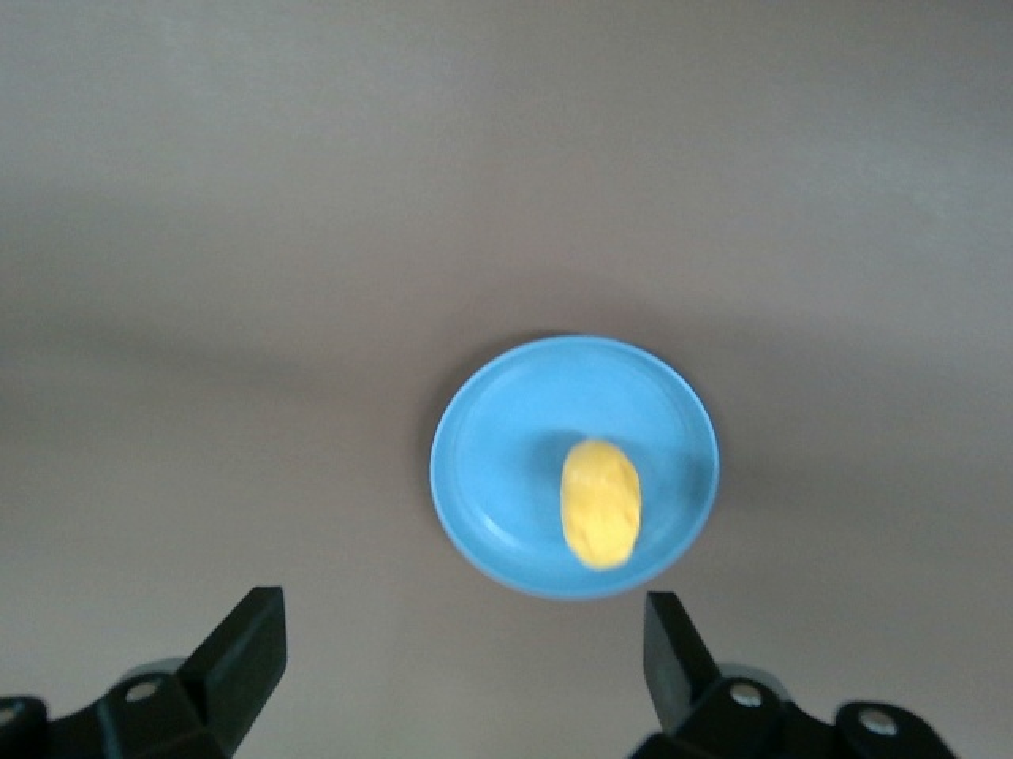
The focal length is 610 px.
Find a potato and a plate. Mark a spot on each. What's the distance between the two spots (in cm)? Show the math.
Potato: pixel (600, 503), depth ≈ 38.9 cm
Plate: pixel (489, 460), depth ≈ 43.5 cm
Offset in the image plane ≈ 7.5 cm
Depth offset = 43.5 - 38.9 = 4.6 cm
Distance = sqrt(offset in the image plane^2 + depth offset^2) = sqrt(7.5^2 + 4.6^2) = 8.8 cm
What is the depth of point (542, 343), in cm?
39.4
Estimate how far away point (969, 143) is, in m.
0.372
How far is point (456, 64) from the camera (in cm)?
36.7
